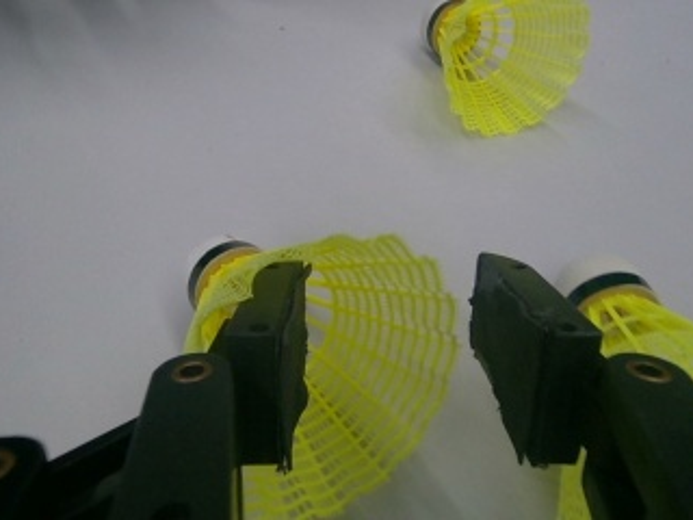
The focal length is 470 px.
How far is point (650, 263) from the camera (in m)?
0.170
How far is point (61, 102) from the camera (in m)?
0.215
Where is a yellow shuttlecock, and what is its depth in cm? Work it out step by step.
Position in the image: (507, 44)
Edges: (445, 68), (579, 68)
Size in pixels = 579 − 445 = 134 px
Real size ≈ 5.8 cm
Depth = focal length × real size / size in pixels = 470 × 5.8 / 134 = 20.3 cm
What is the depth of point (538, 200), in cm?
18.7
